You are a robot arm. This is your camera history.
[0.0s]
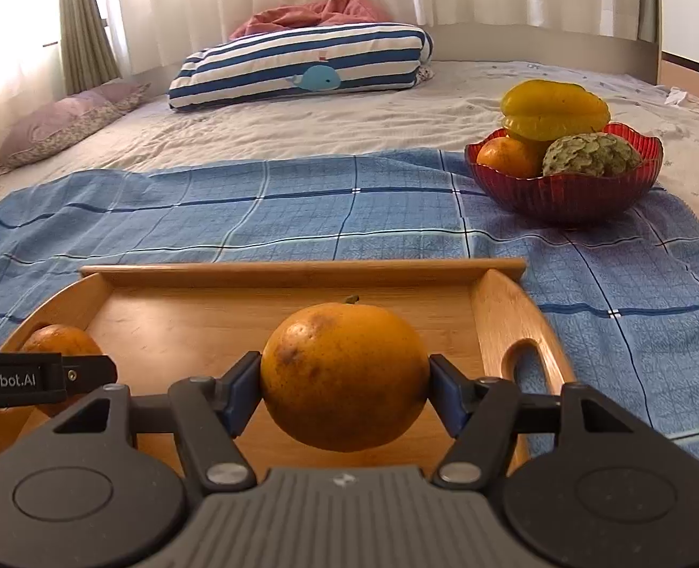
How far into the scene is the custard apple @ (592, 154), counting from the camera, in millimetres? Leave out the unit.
285

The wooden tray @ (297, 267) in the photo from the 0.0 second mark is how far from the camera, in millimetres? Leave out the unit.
285

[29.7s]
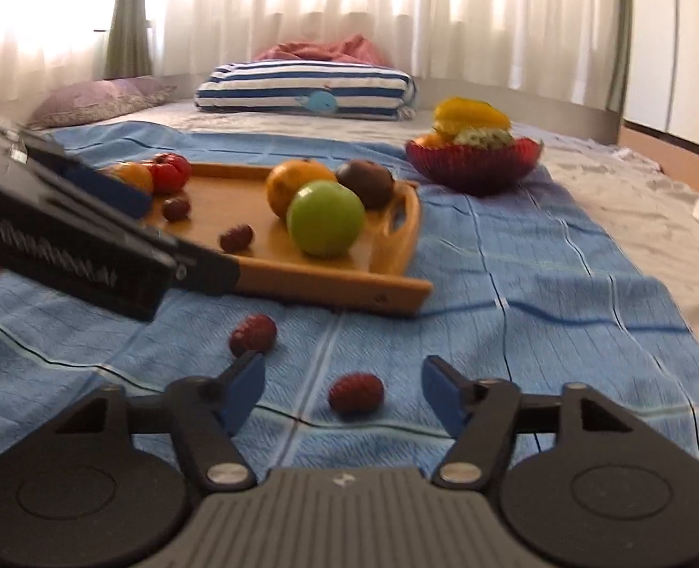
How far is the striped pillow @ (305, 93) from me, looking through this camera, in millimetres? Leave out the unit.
1092

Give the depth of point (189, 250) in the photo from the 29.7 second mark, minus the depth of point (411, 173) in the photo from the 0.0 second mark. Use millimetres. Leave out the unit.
-290

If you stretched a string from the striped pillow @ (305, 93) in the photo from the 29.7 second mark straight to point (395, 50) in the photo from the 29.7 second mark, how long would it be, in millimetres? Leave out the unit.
657

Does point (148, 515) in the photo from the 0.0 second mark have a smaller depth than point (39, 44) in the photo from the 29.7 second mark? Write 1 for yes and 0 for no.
1

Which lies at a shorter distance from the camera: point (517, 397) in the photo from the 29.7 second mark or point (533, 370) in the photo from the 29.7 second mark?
point (517, 397) in the photo from the 29.7 second mark

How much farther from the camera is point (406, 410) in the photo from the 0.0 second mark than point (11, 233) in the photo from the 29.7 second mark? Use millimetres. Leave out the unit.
49

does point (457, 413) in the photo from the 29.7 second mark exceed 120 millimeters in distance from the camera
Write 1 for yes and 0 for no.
0

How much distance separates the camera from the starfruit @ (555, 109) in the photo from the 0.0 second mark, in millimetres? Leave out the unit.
328

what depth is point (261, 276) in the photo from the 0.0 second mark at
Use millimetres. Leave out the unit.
289

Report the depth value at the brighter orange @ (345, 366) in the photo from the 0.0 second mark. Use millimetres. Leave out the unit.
112

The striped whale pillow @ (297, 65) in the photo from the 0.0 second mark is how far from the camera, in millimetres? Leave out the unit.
845

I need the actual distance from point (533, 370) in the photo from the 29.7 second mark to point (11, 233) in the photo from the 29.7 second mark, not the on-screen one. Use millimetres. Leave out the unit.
241

